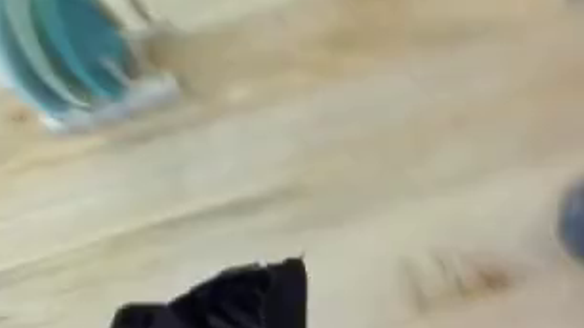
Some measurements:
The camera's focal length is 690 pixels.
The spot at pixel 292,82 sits 62.3 cm from the camera.
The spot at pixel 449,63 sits 60.0 cm from the camera.
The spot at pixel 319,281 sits 54.6 cm from the camera.
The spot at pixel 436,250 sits 53.8 cm from the camera.
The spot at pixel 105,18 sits 62.3 cm from the camera.
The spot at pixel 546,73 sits 57.9 cm from the camera.
